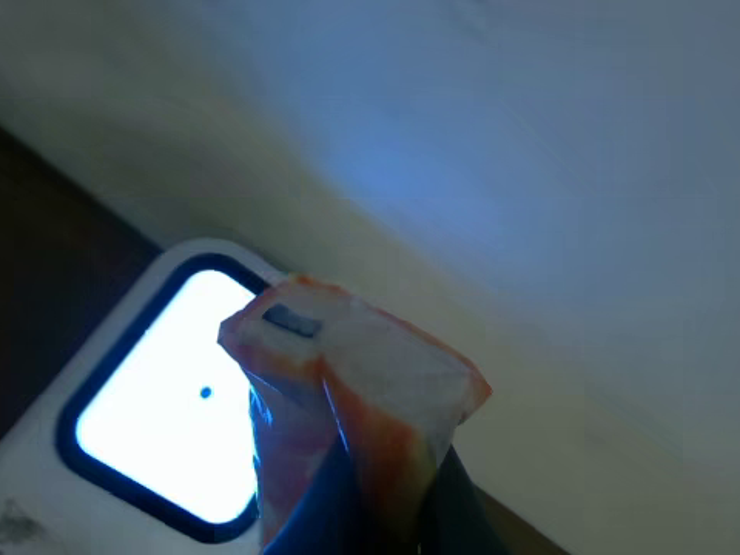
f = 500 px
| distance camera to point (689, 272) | 16 cm |
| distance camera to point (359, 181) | 19 cm |
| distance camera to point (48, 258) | 24 cm |
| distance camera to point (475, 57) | 15 cm |
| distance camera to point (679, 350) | 18 cm |
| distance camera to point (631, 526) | 27 cm |
